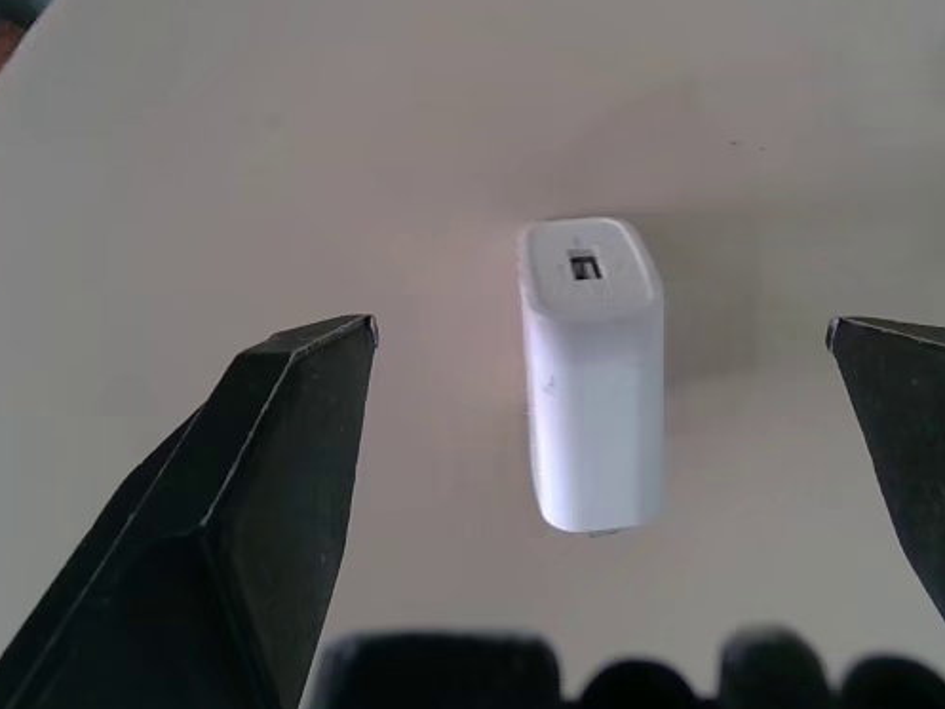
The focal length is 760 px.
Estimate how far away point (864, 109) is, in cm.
14.2
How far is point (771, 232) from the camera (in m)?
0.151
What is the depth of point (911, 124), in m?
0.144
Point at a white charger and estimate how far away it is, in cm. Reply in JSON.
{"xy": [588, 278], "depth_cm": 12.0}
